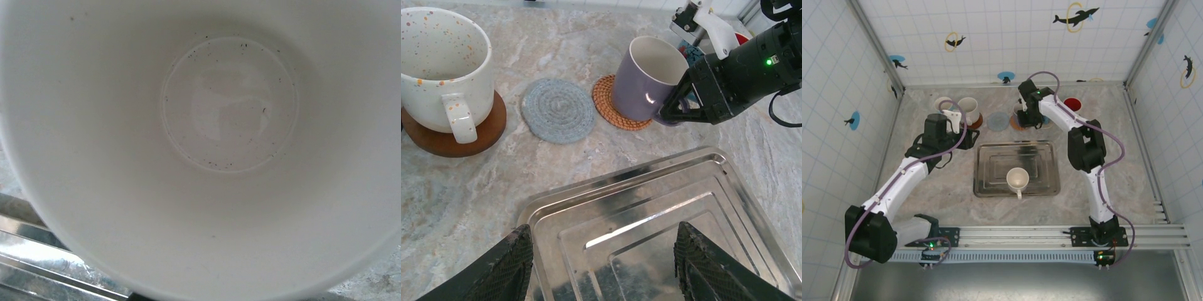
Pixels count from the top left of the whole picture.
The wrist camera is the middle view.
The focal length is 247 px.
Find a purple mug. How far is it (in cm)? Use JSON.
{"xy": [642, 81], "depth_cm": 30.0}
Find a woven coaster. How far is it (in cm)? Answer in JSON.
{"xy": [605, 104], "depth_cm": 37.7}
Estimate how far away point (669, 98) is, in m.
0.30
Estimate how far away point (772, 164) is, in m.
0.45
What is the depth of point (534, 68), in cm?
37.0
